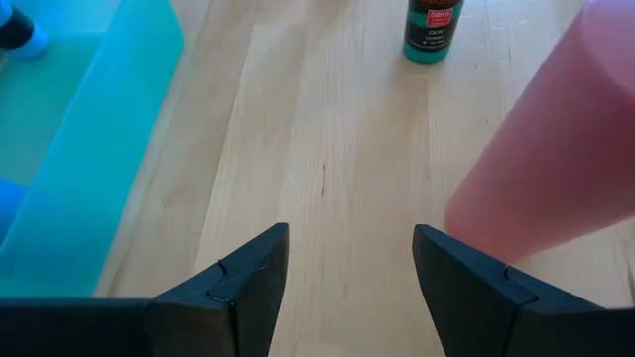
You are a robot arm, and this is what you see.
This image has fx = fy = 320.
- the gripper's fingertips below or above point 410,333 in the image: above
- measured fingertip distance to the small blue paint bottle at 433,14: 16.2 centimeters
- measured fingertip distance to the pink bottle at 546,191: 6.4 centimeters
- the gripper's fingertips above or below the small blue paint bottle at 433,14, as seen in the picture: below
